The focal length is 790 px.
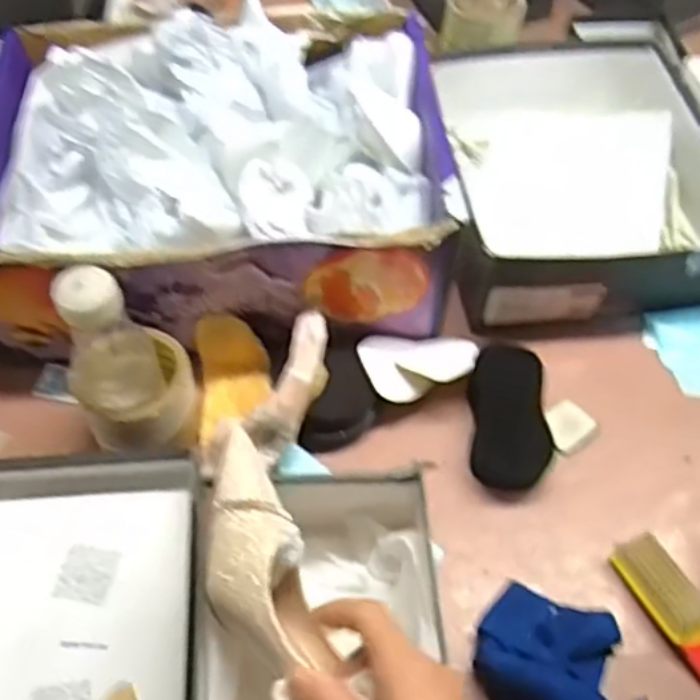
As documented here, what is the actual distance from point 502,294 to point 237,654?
1.211ft

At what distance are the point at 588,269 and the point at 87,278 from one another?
0.41 m

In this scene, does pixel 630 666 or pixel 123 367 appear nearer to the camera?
pixel 630 666

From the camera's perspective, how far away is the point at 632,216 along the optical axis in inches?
29.48

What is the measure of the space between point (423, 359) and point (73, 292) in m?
0.29

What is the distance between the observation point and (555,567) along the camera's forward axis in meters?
0.58

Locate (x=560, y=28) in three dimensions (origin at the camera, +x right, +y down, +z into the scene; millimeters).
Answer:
(260, -397, 997)

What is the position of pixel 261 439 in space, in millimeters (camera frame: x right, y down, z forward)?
(-68, 69, 596)

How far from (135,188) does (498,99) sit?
41.5 centimetres

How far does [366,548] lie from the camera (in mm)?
579

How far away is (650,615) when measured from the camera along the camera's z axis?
0.56 meters

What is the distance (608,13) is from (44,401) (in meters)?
0.81

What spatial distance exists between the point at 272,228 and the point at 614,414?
331mm

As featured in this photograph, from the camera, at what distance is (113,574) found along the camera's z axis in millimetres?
550

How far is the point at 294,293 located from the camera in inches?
25.48

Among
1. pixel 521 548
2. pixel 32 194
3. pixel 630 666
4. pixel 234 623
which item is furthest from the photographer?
pixel 32 194

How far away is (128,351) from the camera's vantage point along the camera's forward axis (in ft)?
1.95

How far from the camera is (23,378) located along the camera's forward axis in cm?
70.1

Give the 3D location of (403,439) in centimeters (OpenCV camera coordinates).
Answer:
(4.6, 7.7, 66.7)

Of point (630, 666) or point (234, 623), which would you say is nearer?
point (234, 623)

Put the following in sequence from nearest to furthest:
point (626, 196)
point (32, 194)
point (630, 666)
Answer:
point (630, 666) < point (32, 194) < point (626, 196)

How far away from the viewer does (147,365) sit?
60.2 cm
